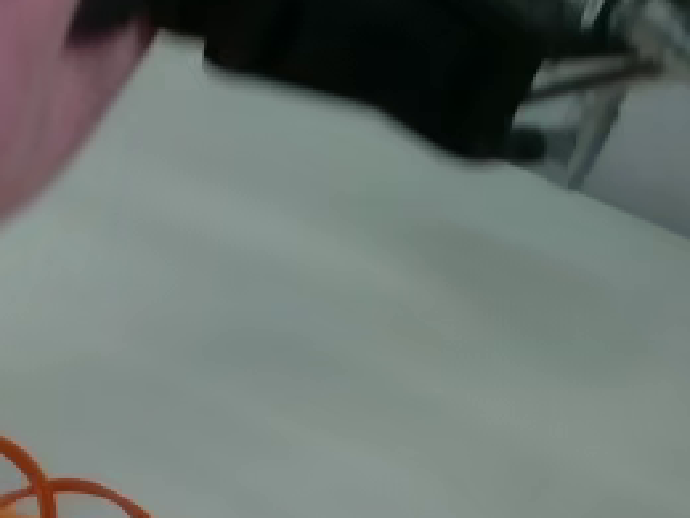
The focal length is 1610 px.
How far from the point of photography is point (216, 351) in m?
0.56

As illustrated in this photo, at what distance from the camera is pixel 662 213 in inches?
34.57

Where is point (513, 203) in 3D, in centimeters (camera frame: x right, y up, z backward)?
(8.3, 2.7, -80.0)

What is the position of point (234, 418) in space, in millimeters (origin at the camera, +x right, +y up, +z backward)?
(-35, -51, -517)

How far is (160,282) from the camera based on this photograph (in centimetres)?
58.8

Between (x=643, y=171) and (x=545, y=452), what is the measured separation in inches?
13.27

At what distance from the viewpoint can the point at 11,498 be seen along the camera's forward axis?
37.8cm

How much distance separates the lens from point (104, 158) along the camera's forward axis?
26.79 inches

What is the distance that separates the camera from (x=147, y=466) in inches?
18.69

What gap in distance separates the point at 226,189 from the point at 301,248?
0.172ft

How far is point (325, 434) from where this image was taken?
20.77 inches

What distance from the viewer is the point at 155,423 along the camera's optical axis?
0.50 metres

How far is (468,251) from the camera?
2.360 feet

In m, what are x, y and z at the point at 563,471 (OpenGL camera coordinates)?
(0.075, -0.073, -0.559)

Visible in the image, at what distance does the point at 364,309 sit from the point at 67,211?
0.398 ft
